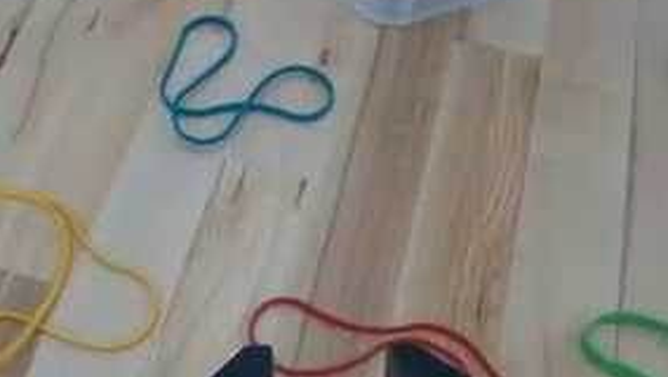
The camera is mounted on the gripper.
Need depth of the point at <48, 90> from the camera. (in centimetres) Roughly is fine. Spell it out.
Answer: thirty-six centimetres
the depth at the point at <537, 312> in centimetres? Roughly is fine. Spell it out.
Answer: thirty-one centimetres
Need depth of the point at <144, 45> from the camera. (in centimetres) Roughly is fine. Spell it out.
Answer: thirty-eight centimetres
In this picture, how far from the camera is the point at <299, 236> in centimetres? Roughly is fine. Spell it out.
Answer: thirty-three centimetres
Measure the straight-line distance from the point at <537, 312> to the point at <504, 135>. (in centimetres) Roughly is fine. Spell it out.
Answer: nine centimetres
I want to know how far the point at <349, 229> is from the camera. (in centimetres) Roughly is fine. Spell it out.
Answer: thirty-three centimetres
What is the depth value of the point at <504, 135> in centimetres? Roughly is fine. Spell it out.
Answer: thirty-six centimetres
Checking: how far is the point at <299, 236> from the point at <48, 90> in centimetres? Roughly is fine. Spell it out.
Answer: fourteen centimetres
